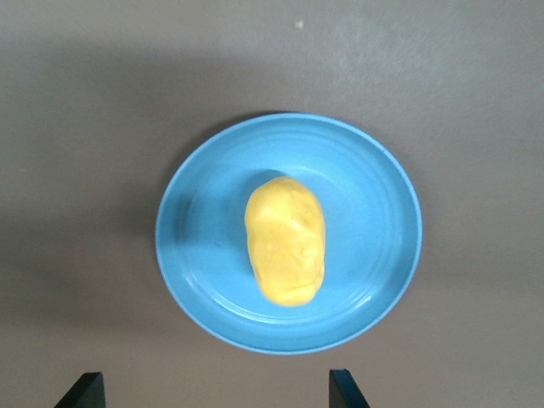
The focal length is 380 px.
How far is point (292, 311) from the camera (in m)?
0.33
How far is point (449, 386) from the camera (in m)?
0.36
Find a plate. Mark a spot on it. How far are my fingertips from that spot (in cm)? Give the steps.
Where the fingertips would meet: at (217, 377), depth ≈ 16.4 cm
Plate: at (363, 190), depth ≈ 28.2 cm
Ahead = object depth - fingertip depth = 28.2 - 16.4 = 11.8 cm
Right of the fingertips ≈ 10.1 cm
Down from the fingertips ≈ -9.6 cm
Total distance = √(ahead² + right² + down²) = √(11.8² + 10.1² + (-9.6)²) = 18.3 cm
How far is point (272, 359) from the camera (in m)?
0.36
